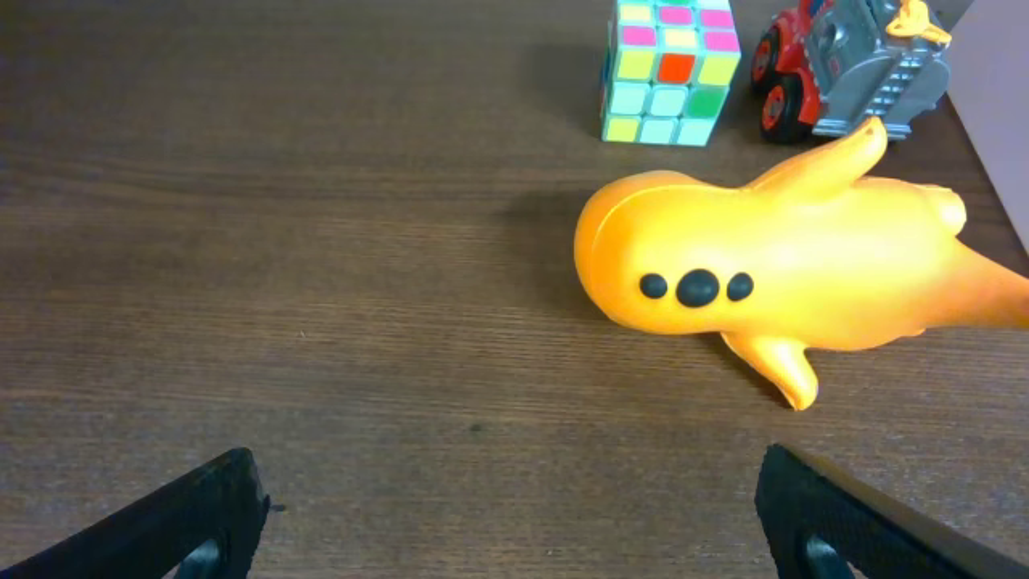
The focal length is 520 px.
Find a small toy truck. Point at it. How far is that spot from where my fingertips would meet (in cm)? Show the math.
Where the fingertips would meet: at (511, 475), depth: about 9.5 cm
Small toy truck: at (844, 65), depth: about 23.0 cm
Ahead = object depth - fingertip depth = 23.0 - 9.5 = 13.5 cm
Right of the fingertips: about 14.7 cm
Down from the fingertips: about -13.4 cm
Straight-line distance = sqrt(ahead^2 + right^2 + down^2) = sqrt(13.5^2 + 14.7^2 + (-13.4)^2) = 24.0 cm
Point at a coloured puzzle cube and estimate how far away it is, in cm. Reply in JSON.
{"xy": [671, 68], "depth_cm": 24.4}
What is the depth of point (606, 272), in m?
0.183
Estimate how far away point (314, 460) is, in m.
0.189
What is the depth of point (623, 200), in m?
0.183
